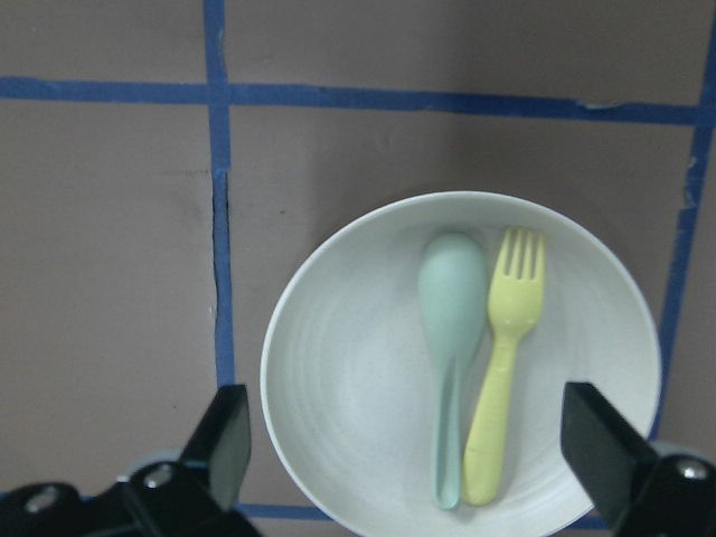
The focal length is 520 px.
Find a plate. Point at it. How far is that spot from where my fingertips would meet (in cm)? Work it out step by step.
Where the fingertips would meet: at (404, 393), depth ~ 15.9 cm
Plate: at (347, 369), depth ~ 28.6 cm
Ahead = object depth - fingertip depth = 28.6 - 15.9 = 12.7 cm
Right of the fingertips ~ -2.2 cm
Down from the fingertips ~ 1.8 cm
Straight-line distance = sqrt(ahead**2 + right**2 + down**2) = sqrt(12.7**2 + (-2.2)**2 + 1.8**2) = 13.0 cm
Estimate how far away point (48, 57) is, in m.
0.250
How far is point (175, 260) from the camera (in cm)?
27.4
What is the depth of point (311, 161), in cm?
26.2
